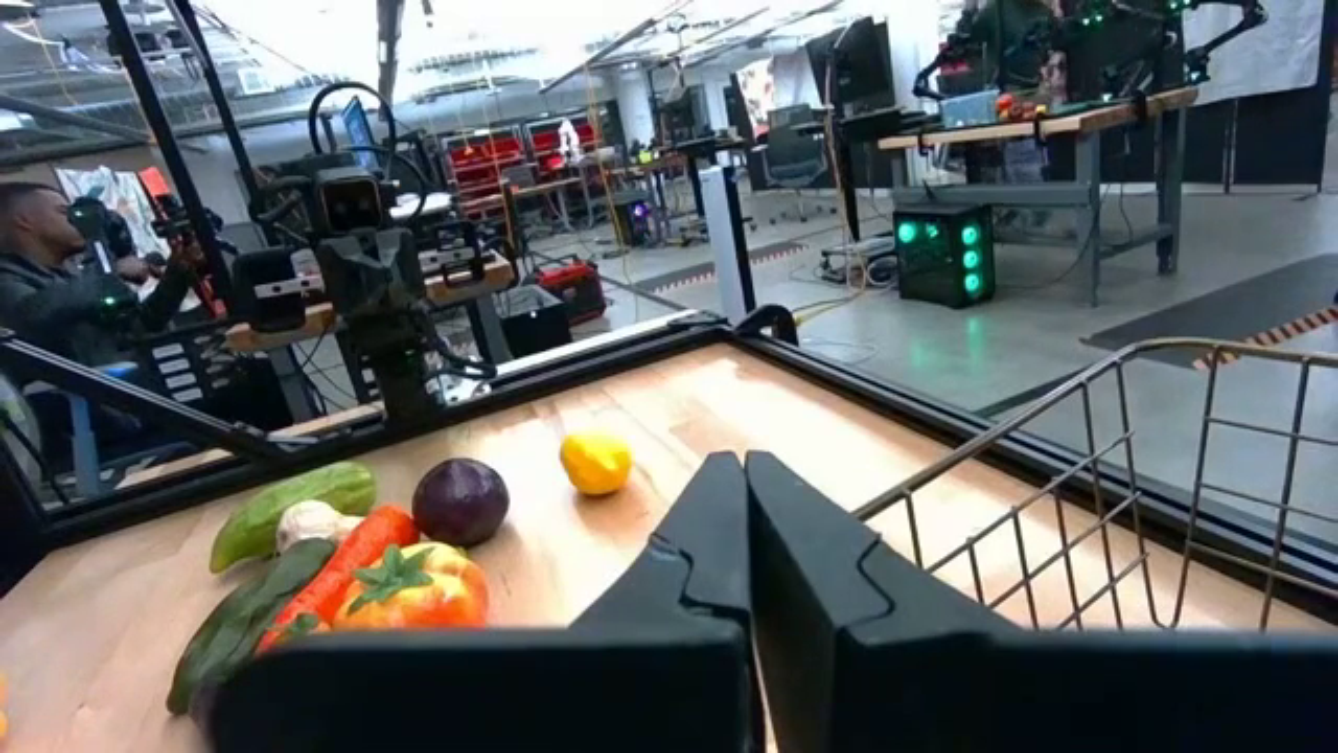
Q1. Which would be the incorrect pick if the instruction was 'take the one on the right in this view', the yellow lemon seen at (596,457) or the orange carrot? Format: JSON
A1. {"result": "the orange carrot"}

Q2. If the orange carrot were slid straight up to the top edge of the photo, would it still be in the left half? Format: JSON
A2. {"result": "yes"}

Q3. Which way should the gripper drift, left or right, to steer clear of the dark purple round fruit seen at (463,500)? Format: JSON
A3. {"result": "right"}

